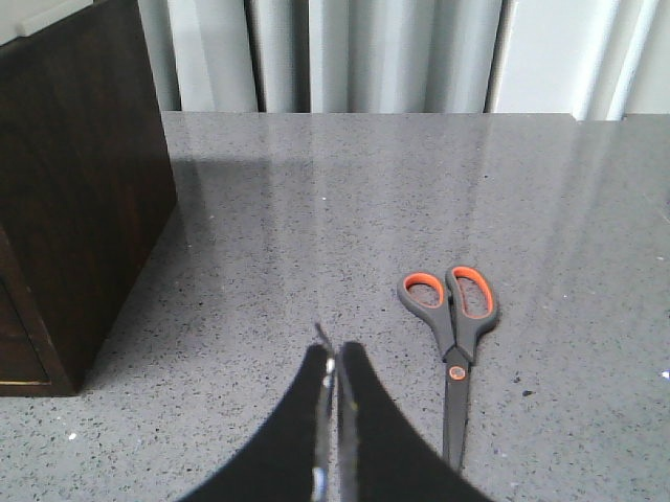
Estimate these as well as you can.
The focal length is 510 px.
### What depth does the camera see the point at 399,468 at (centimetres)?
6.9

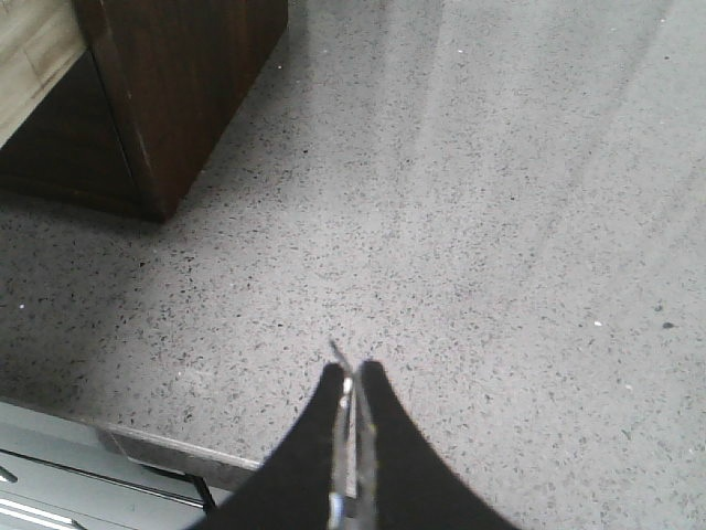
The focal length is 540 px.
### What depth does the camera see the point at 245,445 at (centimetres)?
25.4

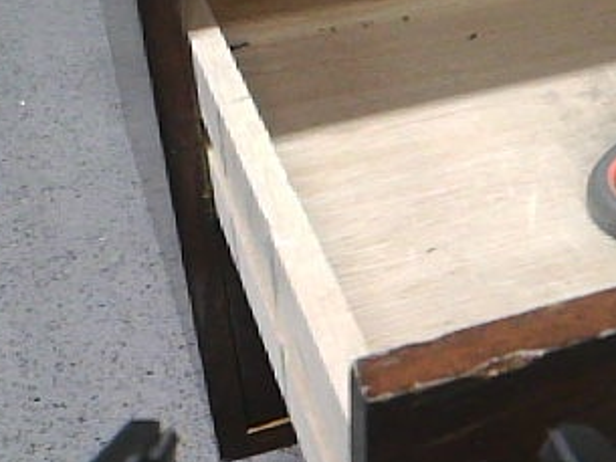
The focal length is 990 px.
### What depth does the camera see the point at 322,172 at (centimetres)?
31.9

